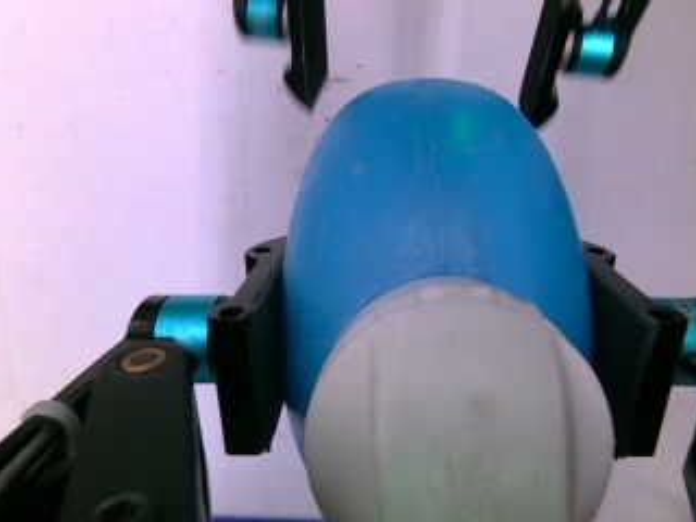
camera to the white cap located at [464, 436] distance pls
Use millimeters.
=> around 53 millimeters
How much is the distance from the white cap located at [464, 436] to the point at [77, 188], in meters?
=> around 0.340 meters
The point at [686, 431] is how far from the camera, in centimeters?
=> around 29.0 centimeters
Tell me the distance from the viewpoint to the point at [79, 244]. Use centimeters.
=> around 32.9 centimeters
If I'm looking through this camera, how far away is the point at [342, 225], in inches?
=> around 3.3 inches
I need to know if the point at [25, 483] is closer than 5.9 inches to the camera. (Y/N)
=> Y
